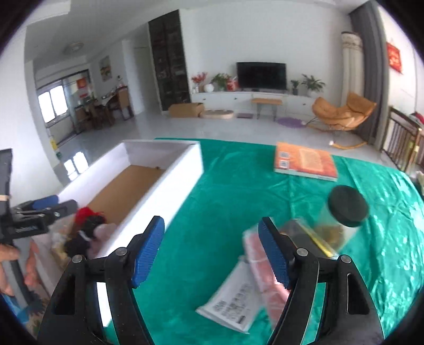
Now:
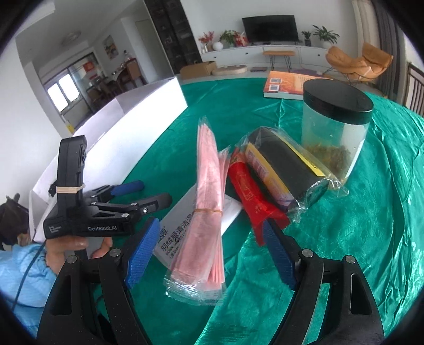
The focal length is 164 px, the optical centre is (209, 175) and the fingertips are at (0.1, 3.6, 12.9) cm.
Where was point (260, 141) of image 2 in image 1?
[294, 233]
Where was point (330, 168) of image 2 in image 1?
[334, 247]
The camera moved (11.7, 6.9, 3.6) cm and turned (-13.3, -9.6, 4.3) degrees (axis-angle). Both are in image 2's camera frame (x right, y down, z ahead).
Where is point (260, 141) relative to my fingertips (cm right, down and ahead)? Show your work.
Match in image 1: (294, 233)
Lens distortion: too large to triangulate
Estimated depth ~ 17.6 cm
Right of the camera ~ 5.8 cm
Down from the camera ~ -3.9 cm
Offset = (right, down, depth) - fingertips = (5.8, -3.9, 17.6) - (0.1, 3.6, 12.9) = (5.7, -7.5, 4.7) cm
Is that point where the fingertips would close? no
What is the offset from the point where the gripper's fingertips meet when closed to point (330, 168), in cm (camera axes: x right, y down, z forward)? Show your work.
Match in image 1: (334, 247)
Lens distortion: too large to triangulate
Estimated depth ~ 14.2 cm
Right of the camera ~ 13.0 cm
Down from the camera ~ -0.8 cm
Offset = (right, down, depth) - fingertips = (13.0, -0.8, 14.2) - (0.1, 3.6, 12.9) = (12.9, -4.4, 1.3) cm
Is that point where the fingertips would close? no
